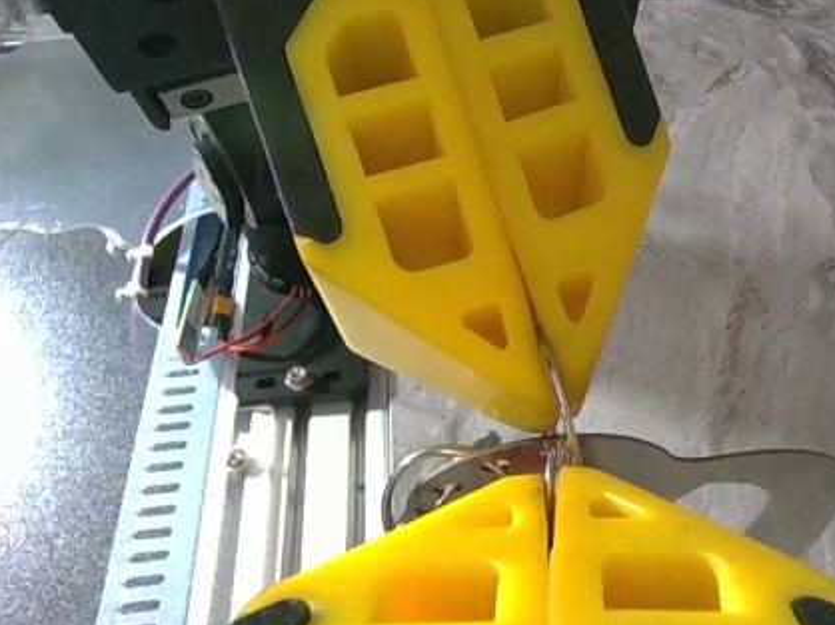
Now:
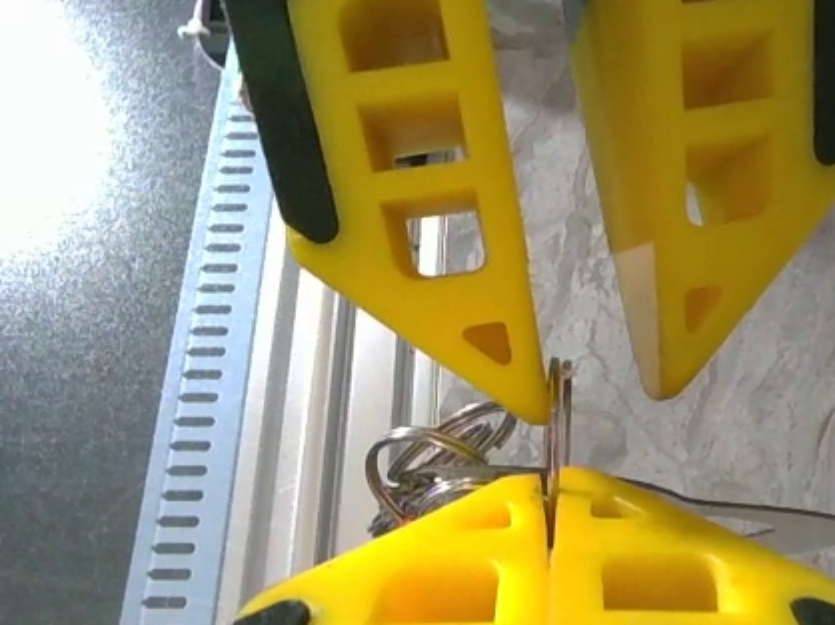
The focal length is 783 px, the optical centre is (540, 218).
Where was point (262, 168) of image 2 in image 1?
[200, 422]
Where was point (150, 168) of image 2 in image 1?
[81, 434]
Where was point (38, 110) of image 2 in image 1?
out of view
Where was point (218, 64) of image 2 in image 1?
[156, 323]
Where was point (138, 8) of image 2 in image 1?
[76, 276]
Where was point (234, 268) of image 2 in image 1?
[169, 532]
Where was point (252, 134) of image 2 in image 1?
[191, 388]
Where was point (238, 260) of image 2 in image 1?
[173, 522]
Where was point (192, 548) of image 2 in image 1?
out of view
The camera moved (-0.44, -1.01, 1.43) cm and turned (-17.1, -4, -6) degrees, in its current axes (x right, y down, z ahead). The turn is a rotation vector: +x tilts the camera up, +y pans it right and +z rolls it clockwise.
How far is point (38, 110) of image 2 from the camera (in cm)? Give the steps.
Same point in image 1: out of view, so can't triangulate
Depth by eye ≈ 42.7 cm
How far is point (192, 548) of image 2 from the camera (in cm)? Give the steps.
Same point in image 1: out of view, so can't triangulate
Depth by eye ≈ 33.9 cm
